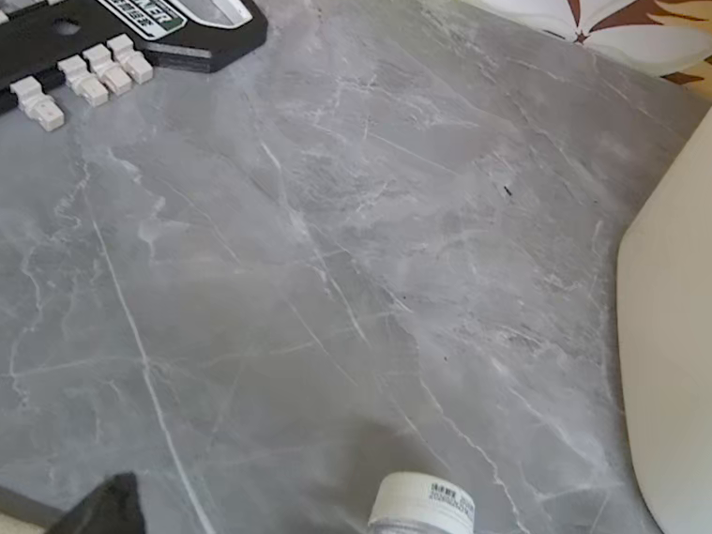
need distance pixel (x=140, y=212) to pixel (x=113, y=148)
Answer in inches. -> 1.7 in.
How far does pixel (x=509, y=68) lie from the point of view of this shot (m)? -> 0.454 m.
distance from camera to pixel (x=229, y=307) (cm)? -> 31.9 cm.
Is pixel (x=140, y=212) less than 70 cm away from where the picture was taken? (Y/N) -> Y.
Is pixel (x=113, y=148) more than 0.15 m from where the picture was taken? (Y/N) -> Y.
